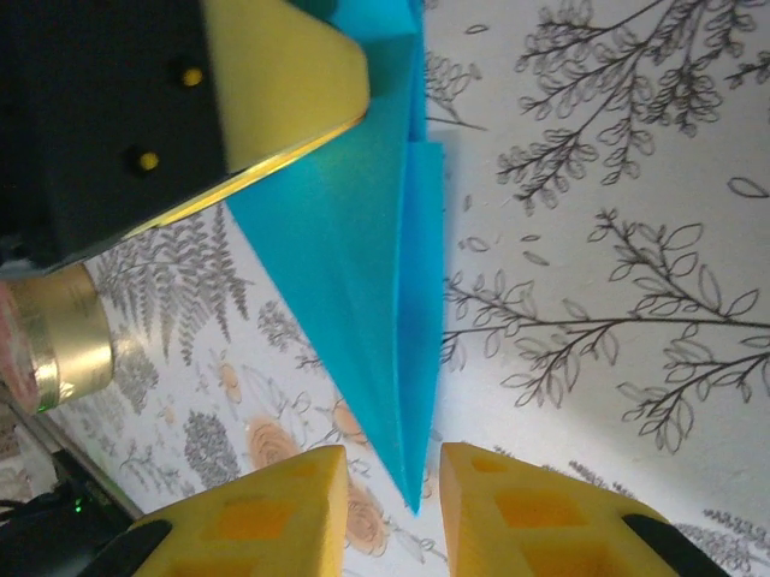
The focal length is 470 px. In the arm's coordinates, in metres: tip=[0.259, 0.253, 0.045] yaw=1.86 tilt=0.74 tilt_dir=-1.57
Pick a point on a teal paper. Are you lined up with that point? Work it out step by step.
Teal paper: pixel (350, 241)
Where the gripper would land if lowered vertically: (480, 404)
Gap right in the picture ≈ -0.039 m
Gap up in the picture ≈ 0.039 m
Picture right, in the arm's axes = (cos(yaw), sin(yaw)) = (cos(1.86), sin(1.86)) = (-0.285, 0.958)
Picture up, in the arm's axes = (-sin(yaw), cos(yaw)) = (-0.958, -0.285)
Move = gap right * picture right + gap up * picture up = -0.039 * (-0.285, 0.958) + 0.039 * (-0.958, -0.285) = (-0.026, -0.048) m
Goal = tip + move = (0.259, 0.253) + (-0.026, -0.048) = (0.233, 0.205) m
Length of the move = sqrt((-0.026)^2 + (-0.048)^2) = 0.055 m
Lined up (within 0.02 m)? 0.055 >= 0.02, so no
